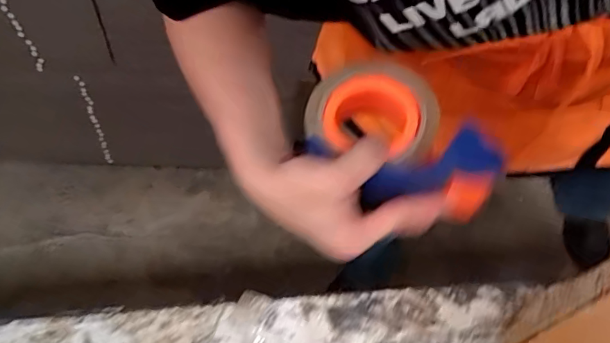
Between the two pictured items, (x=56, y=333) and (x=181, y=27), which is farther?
(x=181, y=27)

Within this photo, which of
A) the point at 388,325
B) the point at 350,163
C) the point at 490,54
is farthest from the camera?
the point at 490,54

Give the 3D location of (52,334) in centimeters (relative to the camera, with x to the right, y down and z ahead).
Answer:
(-18.7, 12.1, 34.4)

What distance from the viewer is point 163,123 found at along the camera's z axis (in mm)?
1272

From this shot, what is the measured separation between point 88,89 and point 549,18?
0.988 metres

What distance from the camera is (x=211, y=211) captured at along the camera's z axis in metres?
1.375

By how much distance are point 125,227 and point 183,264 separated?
0.214 meters

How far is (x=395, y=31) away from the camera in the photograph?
321 millimetres

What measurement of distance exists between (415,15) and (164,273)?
3.552 ft

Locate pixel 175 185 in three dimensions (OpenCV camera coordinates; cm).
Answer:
(-37.6, 4.3, 138.2)

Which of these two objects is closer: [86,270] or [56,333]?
[56,333]

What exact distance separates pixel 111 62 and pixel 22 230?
0.601 meters

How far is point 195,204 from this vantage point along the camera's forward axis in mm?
1371

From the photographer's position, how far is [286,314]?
0.369 meters

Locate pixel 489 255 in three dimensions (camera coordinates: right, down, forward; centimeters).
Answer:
(47.7, 22.0, 128.9)

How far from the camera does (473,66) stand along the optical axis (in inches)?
18.27

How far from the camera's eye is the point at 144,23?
3.282 ft

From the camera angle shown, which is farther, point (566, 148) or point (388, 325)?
point (566, 148)

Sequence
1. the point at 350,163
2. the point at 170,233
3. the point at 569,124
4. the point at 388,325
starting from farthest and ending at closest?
the point at 170,233 → the point at 569,124 → the point at 388,325 → the point at 350,163

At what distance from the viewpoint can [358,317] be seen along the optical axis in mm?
372

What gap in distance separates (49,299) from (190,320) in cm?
93.3

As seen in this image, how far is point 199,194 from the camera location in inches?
54.65

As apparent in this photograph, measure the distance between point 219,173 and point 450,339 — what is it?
1134 mm
